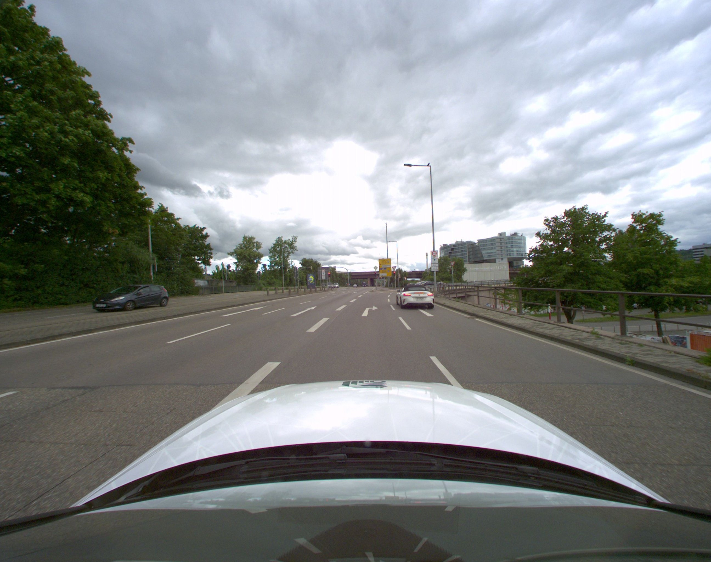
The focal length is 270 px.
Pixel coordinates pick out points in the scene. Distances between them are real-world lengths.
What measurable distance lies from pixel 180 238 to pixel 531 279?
37514 millimetres

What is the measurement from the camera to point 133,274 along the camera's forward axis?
2295cm

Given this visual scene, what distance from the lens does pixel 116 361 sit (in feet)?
17.3

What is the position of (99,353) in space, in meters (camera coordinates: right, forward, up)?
(-5.85, 5.97, -1.63)

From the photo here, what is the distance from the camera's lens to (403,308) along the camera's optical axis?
14.8 metres

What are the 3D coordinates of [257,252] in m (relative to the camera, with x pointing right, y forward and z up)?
(-19.89, 51.47, 5.19)

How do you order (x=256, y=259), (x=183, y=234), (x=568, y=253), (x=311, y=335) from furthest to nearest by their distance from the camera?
(x=256, y=259), (x=183, y=234), (x=568, y=253), (x=311, y=335)

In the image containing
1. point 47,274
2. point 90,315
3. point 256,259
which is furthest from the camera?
point 256,259

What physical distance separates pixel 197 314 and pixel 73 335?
5485 mm

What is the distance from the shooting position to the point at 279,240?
6783 cm

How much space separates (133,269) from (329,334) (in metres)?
23.9

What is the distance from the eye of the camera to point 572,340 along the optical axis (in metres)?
6.20

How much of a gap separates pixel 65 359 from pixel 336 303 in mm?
13971

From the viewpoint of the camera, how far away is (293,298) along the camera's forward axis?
82.3 ft

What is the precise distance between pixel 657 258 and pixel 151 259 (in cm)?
4773

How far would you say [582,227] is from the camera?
23.9 m

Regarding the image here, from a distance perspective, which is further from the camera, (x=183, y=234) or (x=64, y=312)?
(x=183, y=234)

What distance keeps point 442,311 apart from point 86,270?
955 inches

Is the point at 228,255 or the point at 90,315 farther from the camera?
the point at 228,255

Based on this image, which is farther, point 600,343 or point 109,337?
point 109,337

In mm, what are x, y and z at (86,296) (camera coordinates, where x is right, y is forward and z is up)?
(-19353, 18804, -1172)

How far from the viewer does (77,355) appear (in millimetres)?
5774

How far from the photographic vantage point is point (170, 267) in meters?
26.7
